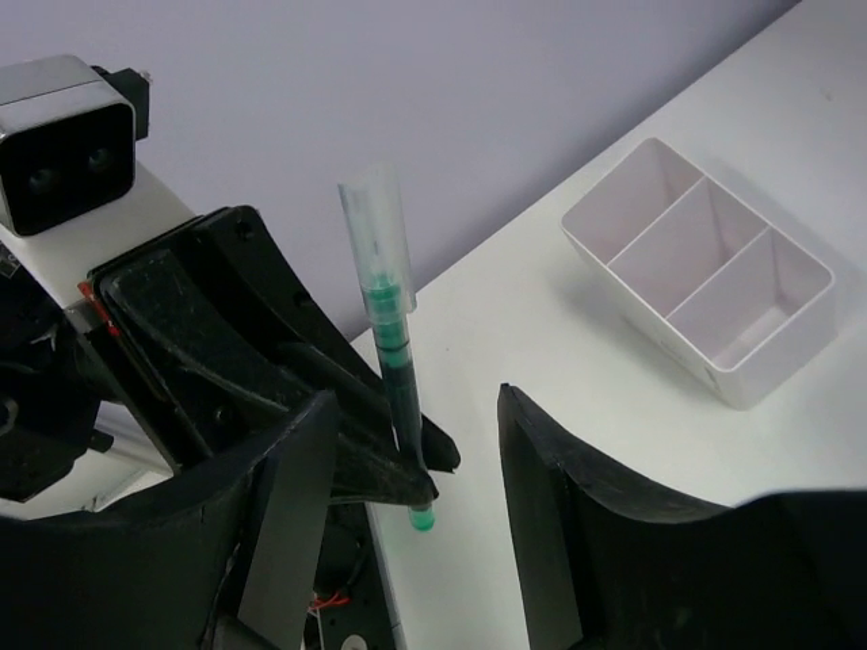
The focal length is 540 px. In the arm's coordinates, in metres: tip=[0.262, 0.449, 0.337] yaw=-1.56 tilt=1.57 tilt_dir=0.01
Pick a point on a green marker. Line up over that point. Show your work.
Green marker: pixel (377, 236)
Where the gripper would land: (675, 609)
Gap right in the image ≈ 0.010 m (as if seen from straight overhead; perspective puts the point's pixel left of the landing spot)
Gap up in the image ≈ 0.028 m
Image right, in the arm's axes = (cos(yaw), sin(yaw)) = (cos(-1.56), sin(-1.56)) = (0.011, -1.000)
Image up, in the arm's axes = (-sin(yaw), cos(yaw)) = (1.000, 0.011)
Move = gap right × image right + gap up × image up = 0.010 × (0.011, -1.000) + 0.028 × (1.000, 0.011) = (0.028, -0.010) m
New position = tip + move = (0.262, 0.449) + (0.028, -0.010) = (0.290, 0.439) m
Length of the move = √(0.028² + (-0.010)²) = 0.030 m
Lined up before the move (within 0.02 m)? 0.030 ≥ 0.02, so no
